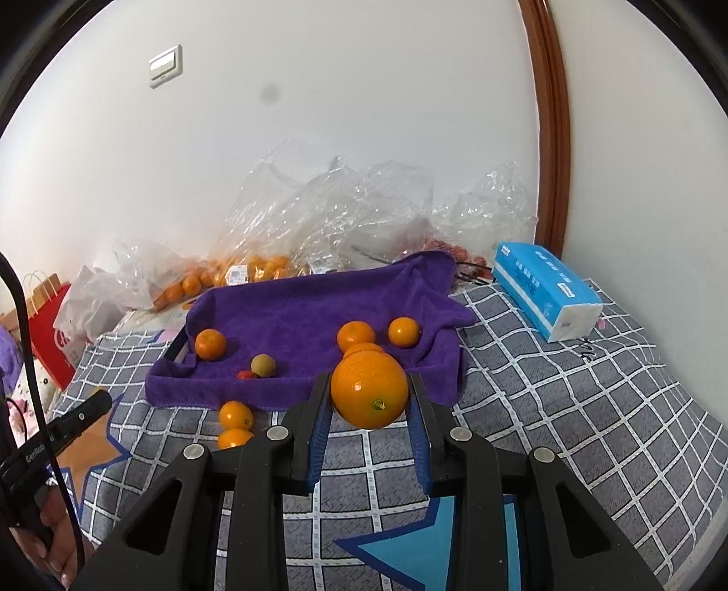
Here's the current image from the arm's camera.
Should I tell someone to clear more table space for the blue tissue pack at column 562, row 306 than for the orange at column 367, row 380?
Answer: Yes
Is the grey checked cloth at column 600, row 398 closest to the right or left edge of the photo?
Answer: Right
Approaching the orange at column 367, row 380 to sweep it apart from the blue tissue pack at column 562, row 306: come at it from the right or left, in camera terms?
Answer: Right
